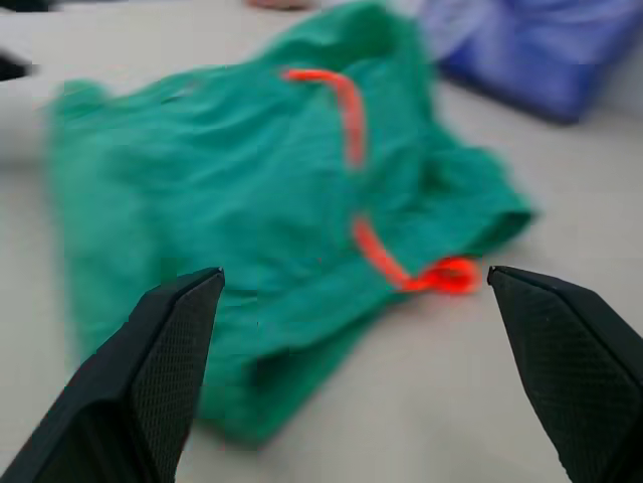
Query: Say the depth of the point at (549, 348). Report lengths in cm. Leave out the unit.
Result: 7.7
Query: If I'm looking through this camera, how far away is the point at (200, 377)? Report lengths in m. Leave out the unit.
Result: 0.086
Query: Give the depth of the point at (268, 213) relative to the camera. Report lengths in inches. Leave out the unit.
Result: 7.5
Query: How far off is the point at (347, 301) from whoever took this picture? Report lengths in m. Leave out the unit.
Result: 0.178
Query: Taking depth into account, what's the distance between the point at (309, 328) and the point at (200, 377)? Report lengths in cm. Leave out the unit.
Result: 8.2
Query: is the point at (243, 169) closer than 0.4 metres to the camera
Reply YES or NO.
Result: YES.
